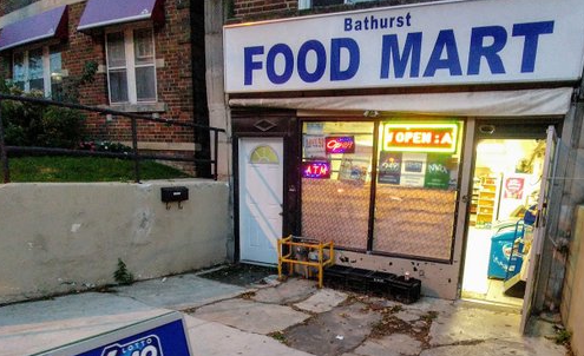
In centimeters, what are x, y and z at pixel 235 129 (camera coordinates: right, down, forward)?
(-102, -90, 665)

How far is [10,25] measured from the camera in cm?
1063

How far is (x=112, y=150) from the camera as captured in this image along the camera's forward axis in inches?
315

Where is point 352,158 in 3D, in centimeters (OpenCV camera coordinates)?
(100, -32, 576)

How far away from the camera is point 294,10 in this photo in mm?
5871

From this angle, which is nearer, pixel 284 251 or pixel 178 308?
pixel 178 308

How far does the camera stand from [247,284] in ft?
18.7

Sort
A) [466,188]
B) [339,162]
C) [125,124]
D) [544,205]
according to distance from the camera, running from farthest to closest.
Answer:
1. [125,124]
2. [339,162]
3. [466,188]
4. [544,205]

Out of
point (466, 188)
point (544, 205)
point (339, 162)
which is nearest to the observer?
point (544, 205)

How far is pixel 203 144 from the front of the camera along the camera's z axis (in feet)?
25.1

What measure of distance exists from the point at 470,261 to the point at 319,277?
335 cm

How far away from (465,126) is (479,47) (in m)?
1.05

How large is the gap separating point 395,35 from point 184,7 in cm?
446

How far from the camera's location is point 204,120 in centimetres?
780

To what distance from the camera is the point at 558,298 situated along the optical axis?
452 centimetres

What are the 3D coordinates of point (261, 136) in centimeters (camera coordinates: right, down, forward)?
(-53, -74, 641)

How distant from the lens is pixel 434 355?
11.6ft

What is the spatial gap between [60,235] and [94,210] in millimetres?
481

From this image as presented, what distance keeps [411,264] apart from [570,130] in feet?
9.20

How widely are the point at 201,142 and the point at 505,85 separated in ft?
18.5

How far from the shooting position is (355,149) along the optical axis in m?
5.73

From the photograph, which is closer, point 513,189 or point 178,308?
point 178,308

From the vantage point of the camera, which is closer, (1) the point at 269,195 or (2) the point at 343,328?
(2) the point at 343,328
